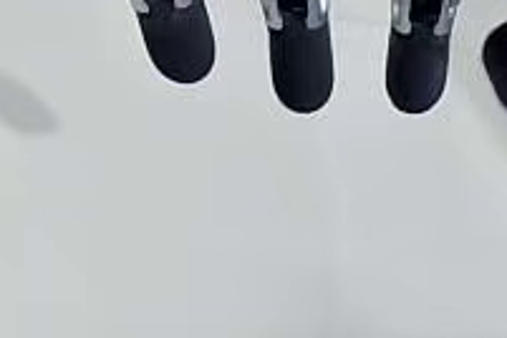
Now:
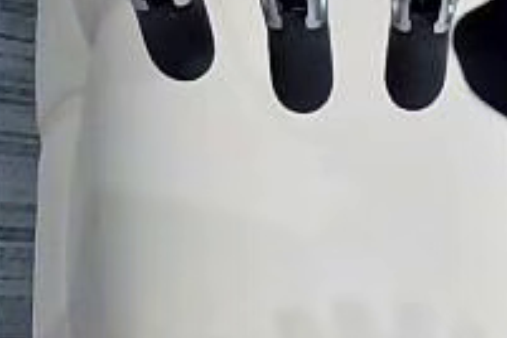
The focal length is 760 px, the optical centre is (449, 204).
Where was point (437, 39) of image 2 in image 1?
on the gripper
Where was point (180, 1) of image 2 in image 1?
on the gripper
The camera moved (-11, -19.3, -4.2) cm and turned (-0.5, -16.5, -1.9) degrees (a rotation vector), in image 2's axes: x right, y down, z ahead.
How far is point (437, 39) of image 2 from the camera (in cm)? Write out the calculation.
Match in image 1: it moves with the camera, so can't triangulate
Estimated depth ≈ 16.6 cm
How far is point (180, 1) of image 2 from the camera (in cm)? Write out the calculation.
Match in image 1: it moves with the camera, so can't triangulate
Estimated depth ≈ 15.4 cm
